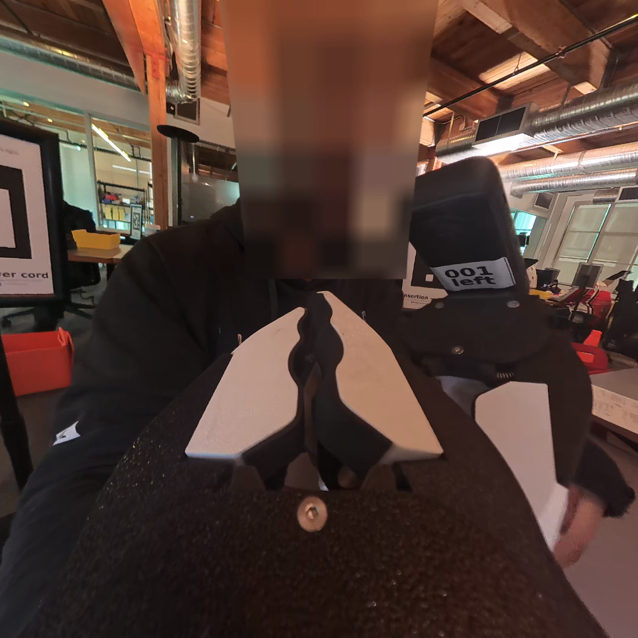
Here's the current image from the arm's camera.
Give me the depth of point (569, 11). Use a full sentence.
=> Point (569, 11) sits 8.2 ft from the camera.
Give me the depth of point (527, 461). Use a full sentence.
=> Point (527, 461) sits 0.3 ft from the camera.
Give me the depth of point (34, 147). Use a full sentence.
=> Point (34, 147) sits 1.5 ft from the camera.
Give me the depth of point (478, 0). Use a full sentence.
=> Point (478, 0) sits 7.2 ft from the camera.
